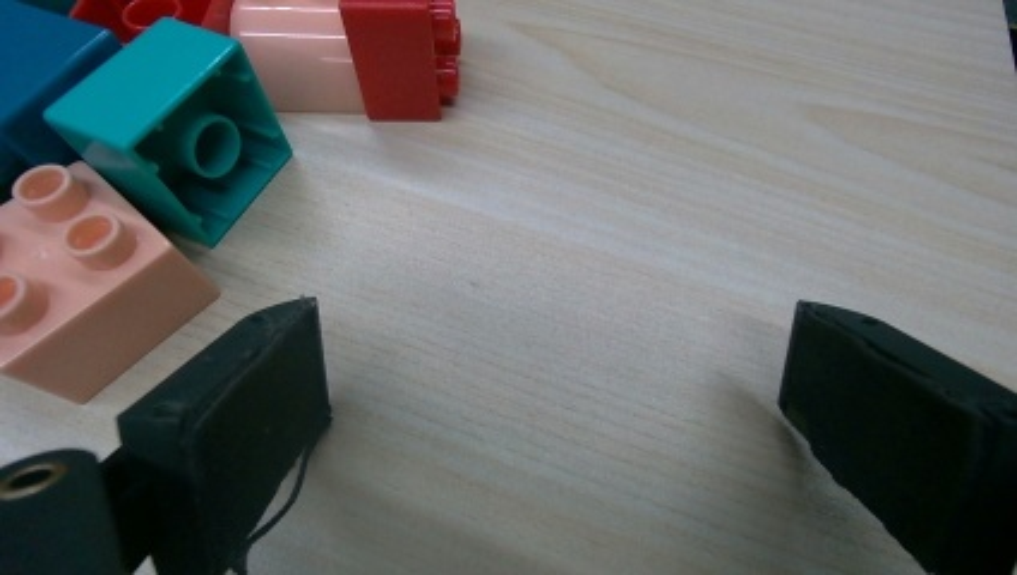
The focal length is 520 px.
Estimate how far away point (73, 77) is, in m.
0.100
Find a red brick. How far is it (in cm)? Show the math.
Position in the image: (401, 56)
Endpoints: (356, 59), (456, 59)
Apparent span = 456 − 356 = 100 px
Physical span ≈ 2.5 cm
Depth = focal length × physical span / apparent span = 520 × 2.5 / 100 = 13.0 cm
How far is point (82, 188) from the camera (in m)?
0.096
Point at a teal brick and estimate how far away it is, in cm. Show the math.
Position in the image: (181, 128)
Endpoints: (119, 189), (246, 54)
Apparent span = √((246 − 119)² + (189 − 54)²) = 185 px
Physical span ≈ 3.7 cm
Depth = focal length × physical span / apparent span = 520 × 3.7 / 185 = 10.4 cm
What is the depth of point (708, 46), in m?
0.155
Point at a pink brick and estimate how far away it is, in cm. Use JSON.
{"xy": [82, 276], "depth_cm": 9.1}
